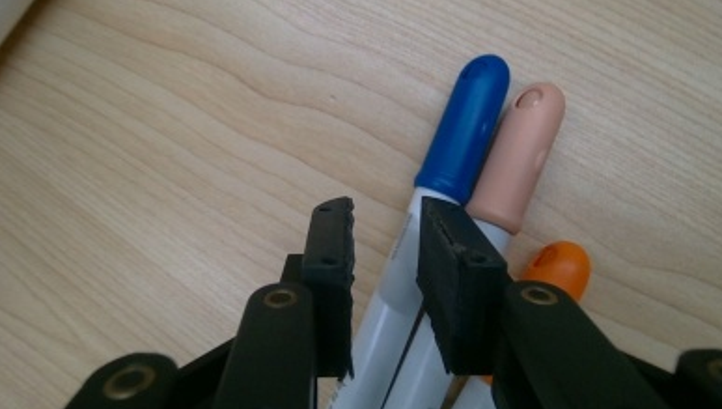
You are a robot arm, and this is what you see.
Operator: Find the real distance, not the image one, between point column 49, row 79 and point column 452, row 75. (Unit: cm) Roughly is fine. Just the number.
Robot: 15
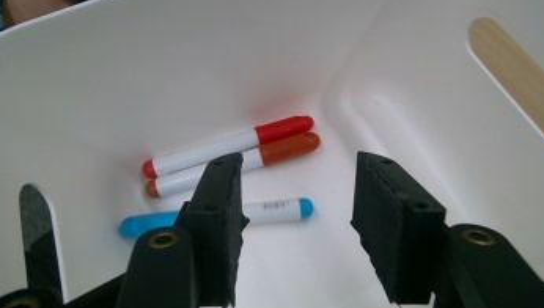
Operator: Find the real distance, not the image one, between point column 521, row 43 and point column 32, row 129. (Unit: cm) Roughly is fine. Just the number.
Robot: 25
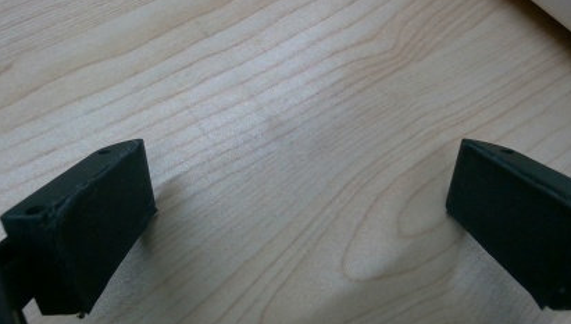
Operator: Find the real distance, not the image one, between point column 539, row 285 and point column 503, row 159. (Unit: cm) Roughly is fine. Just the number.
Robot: 3
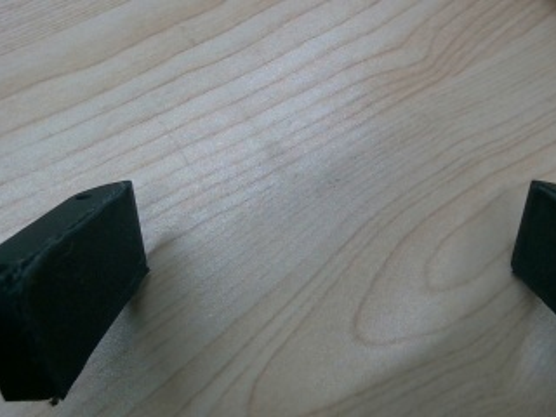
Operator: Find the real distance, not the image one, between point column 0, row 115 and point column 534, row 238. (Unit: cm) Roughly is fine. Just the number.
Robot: 15
